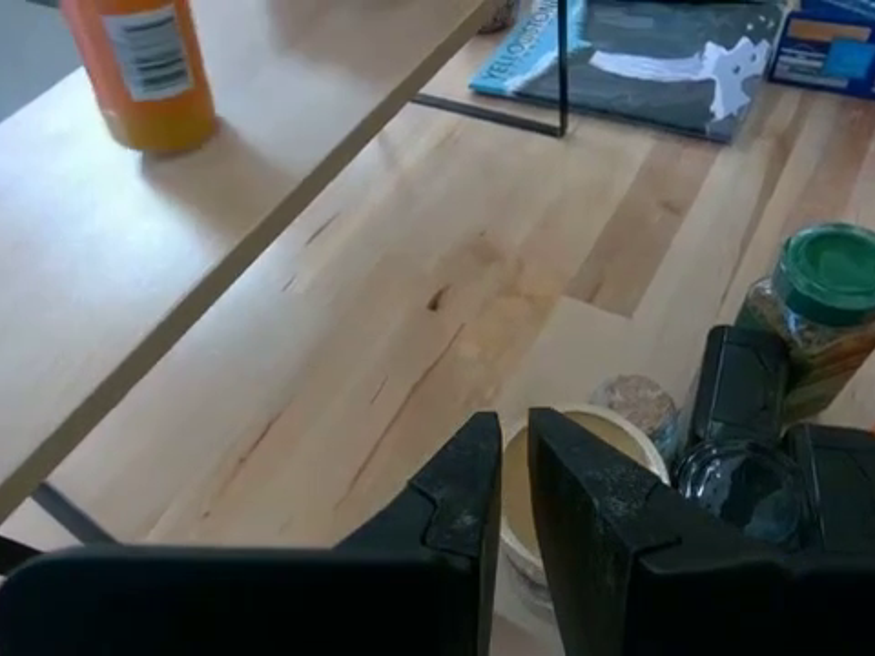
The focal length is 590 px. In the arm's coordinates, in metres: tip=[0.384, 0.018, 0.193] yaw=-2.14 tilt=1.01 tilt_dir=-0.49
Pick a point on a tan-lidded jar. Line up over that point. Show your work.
Tan-lidded jar: at (516, 496)
Going straight down, the gripper lands at: (535, 642)
Offset right in the image ≈ -0.002 m
Offset up in the image ≈ 0.023 m
Image right, in the arm's axes = (cos(yaw), sin(yaw)) = (cos(-2.14), sin(-2.14)) = (-0.539, -0.842)
Image up, in the arm's axes = (-sin(yaw), cos(yaw)) = (0.842, -0.539)
Move = offset right * image right + offset up * image up = -0.002 * (-0.539, -0.842) + 0.023 * (0.842, -0.539) = (0.020, -0.011) m
Goal = tip + move = (0.384, 0.018) + (0.020, -0.011) = (0.404, 0.007) m
Length of the move = sqrt(0.020^2 + (-0.011)^2) = 0.023 m
Already lined up (within 0.02 m)? 0.023 >= 0.02, so no
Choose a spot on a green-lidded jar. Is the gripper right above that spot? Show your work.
Green-lidded jar: at (823, 314)
Going straight down, the gripper lands at: (535, 642)
Offset right in the image ≈ 0.121 m
Offset up in the image ≈ 0.091 m
Image right, in the arm's axes = (cos(yaw), sin(yaw)) = (cos(-2.14), sin(-2.14)) = (-0.539, -0.842)
Image up, in the arm's axes = (-sin(yaw), cos(yaw)) = (0.842, -0.539)
Move = offset right * image right + offset up * image up = 0.121 * (-0.539, -0.842) + 0.091 * (0.842, -0.539) = (0.011, -0.151) m
Goal = tip + move = (0.384, 0.018) + (0.011, -0.151) = (0.395, -0.133) m
Length of the move = sqrt(0.011^2 + (-0.151)^2) = 0.151 m
Lined up (within 0.02 m)? 0.151 >= 0.02, so no
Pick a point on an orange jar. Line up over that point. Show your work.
Orange jar: at (141, 68)
Going straight down, the gripper lands at: (535, 642)
Offset right in the image ≈ -0.142 m
Offset up in the image ≈ 0.182 m
Image right, in the arm's axes = (cos(yaw), sin(yaw)) = (cos(-2.14), sin(-2.14)) = (-0.539, -0.842)
Image up, in the arm's axes = (-sin(yaw), cos(yaw)) = (0.842, -0.539)
Move = offset right * image right + offset up * image up = -0.142 * (-0.539, -0.842) + 0.182 * (0.842, -0.539) = (0.230, 0.021) m
Goal = tip + move = (0.384, 0.018) + (0.230, 0.021) = (0.614, 0.039) m
Length of the move = sqrt(0.230^2 + 0.021^2) = 0.231 m
Already lined up (within 0.02 m)? 0.231 >= 0.02, so no
